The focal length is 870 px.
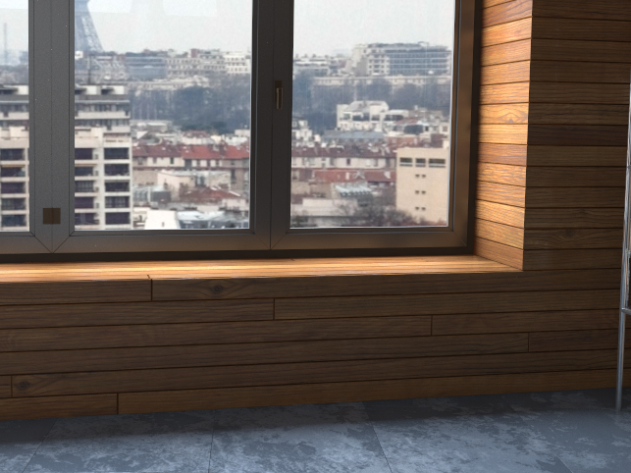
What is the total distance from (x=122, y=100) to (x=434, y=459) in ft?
6.36

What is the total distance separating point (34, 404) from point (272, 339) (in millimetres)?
952

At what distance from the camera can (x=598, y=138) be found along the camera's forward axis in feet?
12.5

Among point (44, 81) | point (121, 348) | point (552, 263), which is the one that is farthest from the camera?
point (552, 263)

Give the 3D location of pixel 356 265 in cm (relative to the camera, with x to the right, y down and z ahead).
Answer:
(18, 12, 381)

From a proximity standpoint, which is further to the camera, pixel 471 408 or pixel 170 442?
pixel 471 408

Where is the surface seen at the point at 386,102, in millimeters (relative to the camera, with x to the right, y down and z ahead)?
(325, -618, 4018)

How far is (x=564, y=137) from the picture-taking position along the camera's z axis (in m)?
3.76

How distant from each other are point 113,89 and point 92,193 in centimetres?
46

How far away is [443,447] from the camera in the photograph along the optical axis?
317 centimetres

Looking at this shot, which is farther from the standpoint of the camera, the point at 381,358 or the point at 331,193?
the point at 331,193

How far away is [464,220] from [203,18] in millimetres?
1542

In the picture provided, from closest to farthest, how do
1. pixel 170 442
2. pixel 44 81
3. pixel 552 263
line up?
pixel 170 442
pixel 44 81
pixel 552 263

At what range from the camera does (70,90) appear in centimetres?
362

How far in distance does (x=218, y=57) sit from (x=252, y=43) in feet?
0.54

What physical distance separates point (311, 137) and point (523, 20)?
3.41 feet

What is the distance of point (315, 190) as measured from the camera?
398 cm

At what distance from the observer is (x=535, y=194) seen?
375 cm

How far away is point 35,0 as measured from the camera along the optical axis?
11.6ft

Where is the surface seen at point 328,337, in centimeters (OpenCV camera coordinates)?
(5, 41, 358)

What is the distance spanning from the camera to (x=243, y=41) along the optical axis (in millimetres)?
3803

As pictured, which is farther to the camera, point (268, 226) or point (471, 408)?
point (268, 226)

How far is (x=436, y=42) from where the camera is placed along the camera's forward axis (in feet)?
13.3
